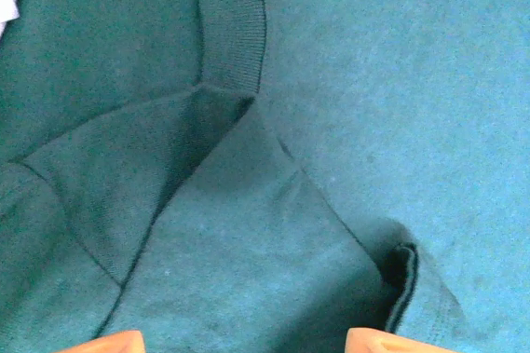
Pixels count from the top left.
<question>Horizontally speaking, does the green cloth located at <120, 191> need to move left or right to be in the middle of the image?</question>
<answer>right</answer>
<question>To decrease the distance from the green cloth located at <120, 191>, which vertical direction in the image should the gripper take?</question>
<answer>up</answer>
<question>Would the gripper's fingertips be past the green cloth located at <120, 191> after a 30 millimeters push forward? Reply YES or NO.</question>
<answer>NO</answer>
